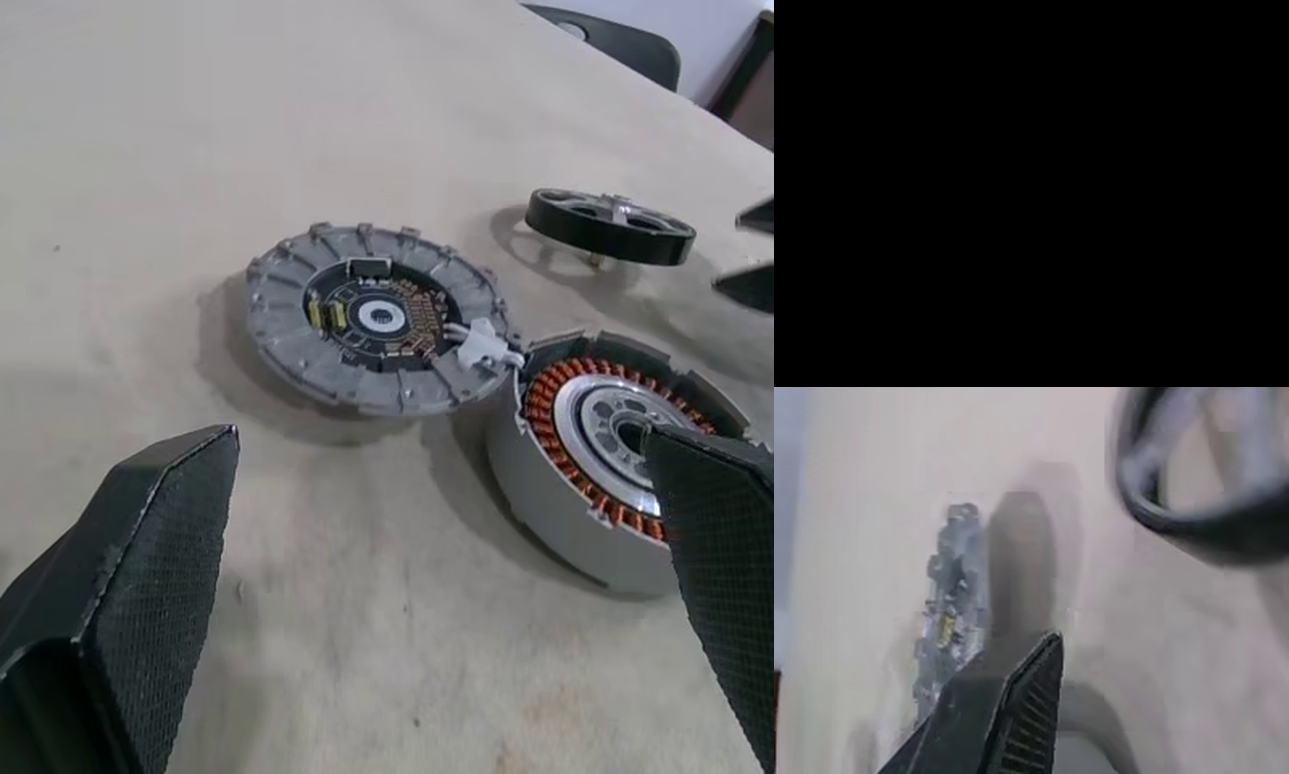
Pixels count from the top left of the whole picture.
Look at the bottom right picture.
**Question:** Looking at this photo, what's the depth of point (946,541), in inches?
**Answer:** The camera is 10.7in from point (946,541).

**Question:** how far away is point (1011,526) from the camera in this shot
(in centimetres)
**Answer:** Roughly 28.0cm.

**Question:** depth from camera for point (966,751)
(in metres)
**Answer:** Looks like 0.071m.

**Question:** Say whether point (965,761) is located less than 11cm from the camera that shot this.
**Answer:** Yes.

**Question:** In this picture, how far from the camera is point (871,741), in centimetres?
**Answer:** Depth: 41.4cm.

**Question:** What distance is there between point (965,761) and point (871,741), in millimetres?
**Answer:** It's about 360mm.

